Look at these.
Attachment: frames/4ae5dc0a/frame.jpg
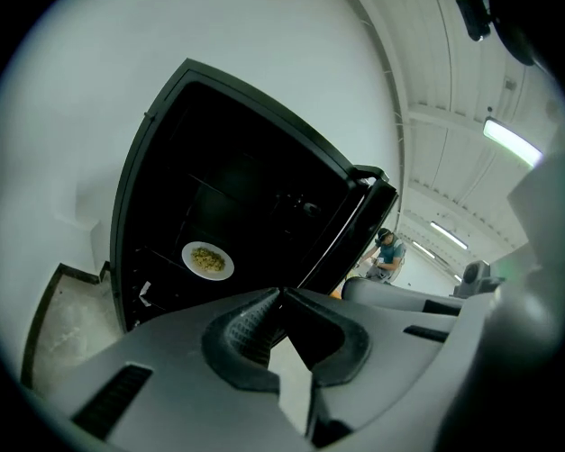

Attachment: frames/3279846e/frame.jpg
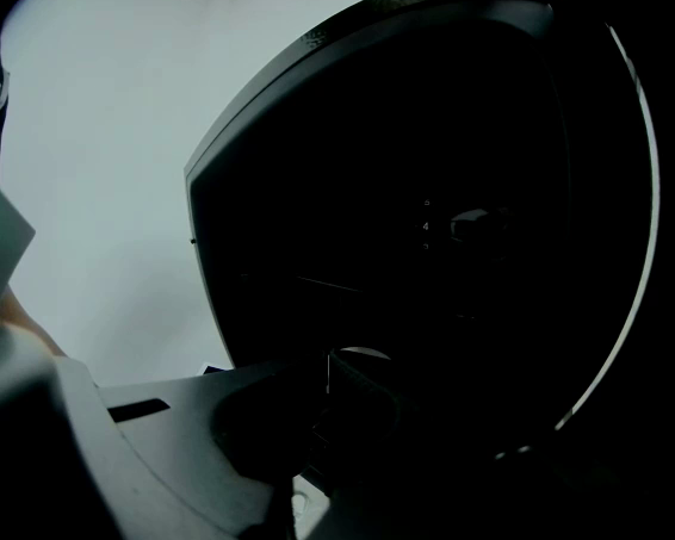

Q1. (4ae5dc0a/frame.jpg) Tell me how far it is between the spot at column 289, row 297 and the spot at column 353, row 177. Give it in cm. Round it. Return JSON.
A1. {"answer_cm": 22}

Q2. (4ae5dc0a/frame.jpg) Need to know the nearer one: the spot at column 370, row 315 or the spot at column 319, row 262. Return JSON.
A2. {"answer": "spot at column 370, row 315"}

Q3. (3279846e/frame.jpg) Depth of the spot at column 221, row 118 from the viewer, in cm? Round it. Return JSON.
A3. {"answer_cm": 10}

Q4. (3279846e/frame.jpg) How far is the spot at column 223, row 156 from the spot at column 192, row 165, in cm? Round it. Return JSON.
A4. {"answer_cm": 10}

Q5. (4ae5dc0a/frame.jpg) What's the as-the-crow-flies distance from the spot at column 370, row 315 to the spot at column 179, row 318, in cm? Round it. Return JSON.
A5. {"answer_cm": 10}

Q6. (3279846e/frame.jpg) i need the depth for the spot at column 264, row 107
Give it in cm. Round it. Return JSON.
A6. {"answer_cm": 8}

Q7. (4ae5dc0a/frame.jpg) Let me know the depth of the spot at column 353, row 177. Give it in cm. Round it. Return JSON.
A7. {"answer_cm": 22}

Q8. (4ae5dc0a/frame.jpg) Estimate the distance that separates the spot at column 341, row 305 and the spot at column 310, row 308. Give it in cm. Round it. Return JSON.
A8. {"answer_cm": 2}

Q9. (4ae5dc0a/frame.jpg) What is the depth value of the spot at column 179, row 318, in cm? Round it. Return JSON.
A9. {"answer_cm": 5}

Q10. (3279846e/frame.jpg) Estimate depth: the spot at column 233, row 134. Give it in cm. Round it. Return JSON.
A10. {"answer_cm": 10}

